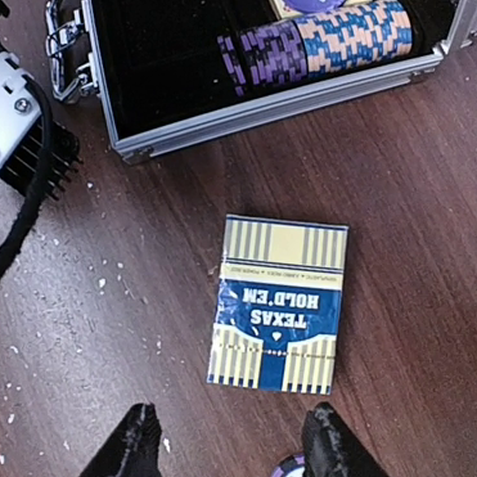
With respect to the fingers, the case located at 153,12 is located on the left.
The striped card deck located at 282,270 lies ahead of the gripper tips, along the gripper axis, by 126 millimetres.
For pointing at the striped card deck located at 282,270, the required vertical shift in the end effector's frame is down.
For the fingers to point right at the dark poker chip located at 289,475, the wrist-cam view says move down.
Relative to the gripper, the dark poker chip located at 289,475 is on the right.
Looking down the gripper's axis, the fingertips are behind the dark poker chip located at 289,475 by 64 millimetres.
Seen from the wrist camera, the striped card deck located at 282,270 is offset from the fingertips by 28 millimetres to the right.
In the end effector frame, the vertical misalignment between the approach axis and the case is 86 millimetres up.
